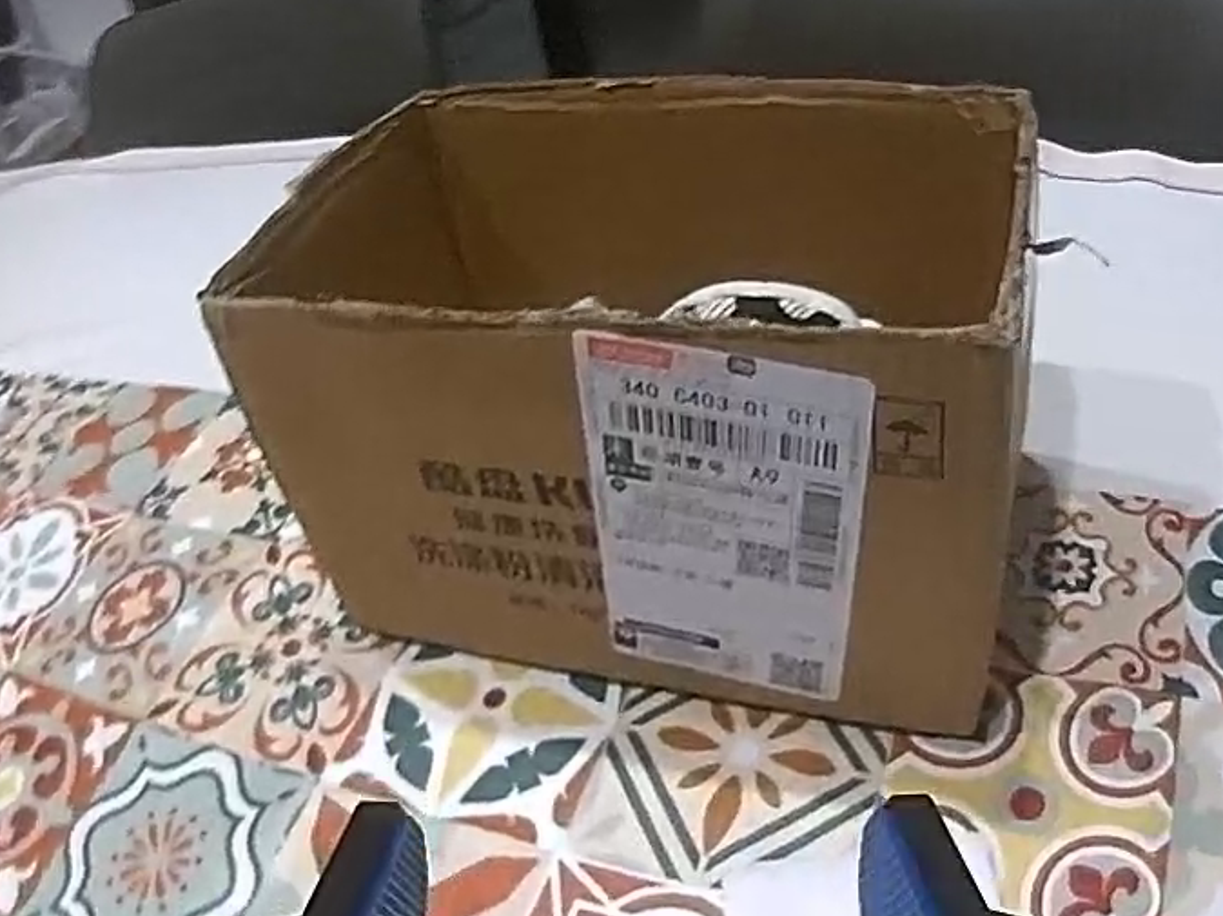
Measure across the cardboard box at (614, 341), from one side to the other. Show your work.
Actual size ≈ 20.6 cm
Edge pixels: (600, 673), (625, 83)
Apparent size = √((625 - 600)² + (673 - 83)²) = 591 px
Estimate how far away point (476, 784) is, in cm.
35.8
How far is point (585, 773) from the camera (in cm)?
35.5
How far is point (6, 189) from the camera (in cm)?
91.1
